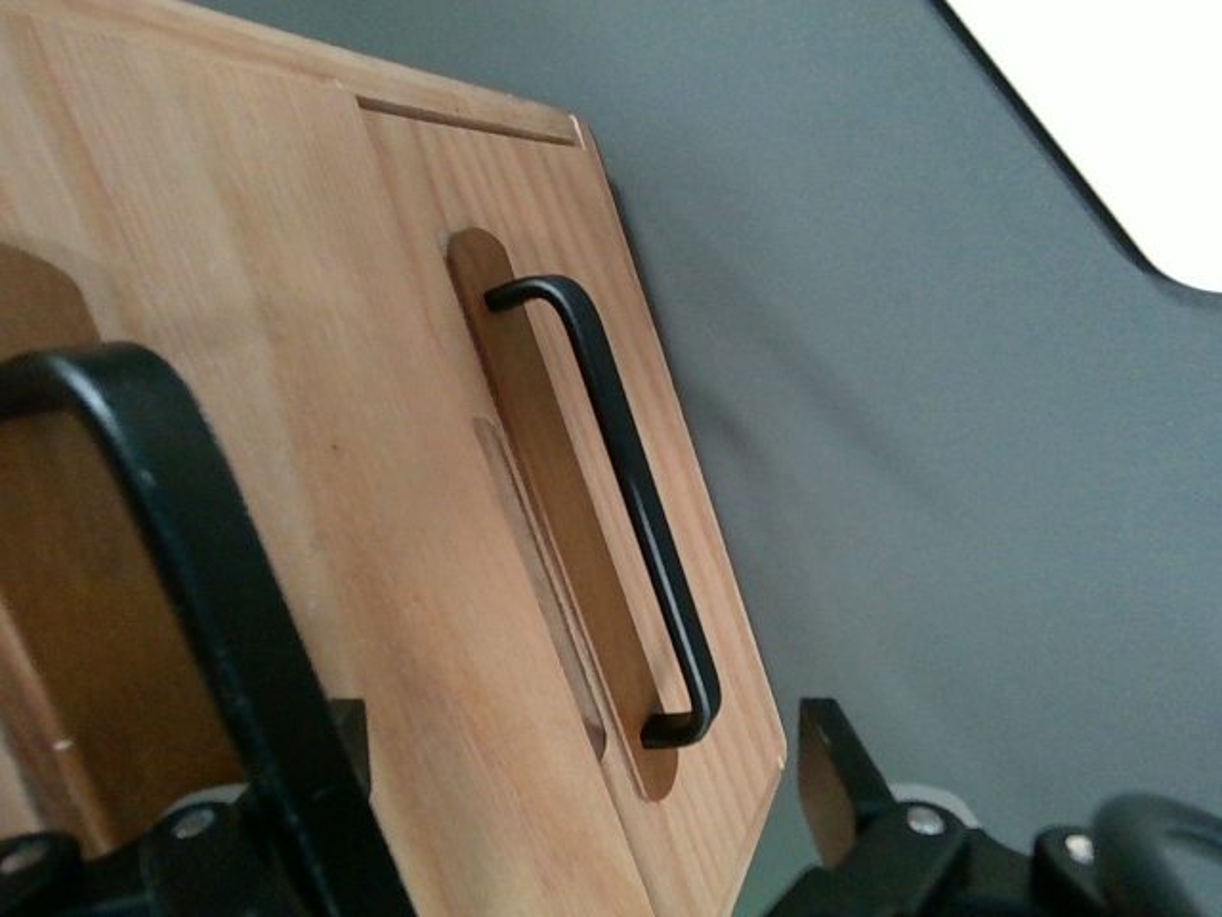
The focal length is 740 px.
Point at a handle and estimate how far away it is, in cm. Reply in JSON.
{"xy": [142, 415], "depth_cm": 8.9}
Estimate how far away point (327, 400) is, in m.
0.164
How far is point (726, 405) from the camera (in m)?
0.363
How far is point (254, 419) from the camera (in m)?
0.147
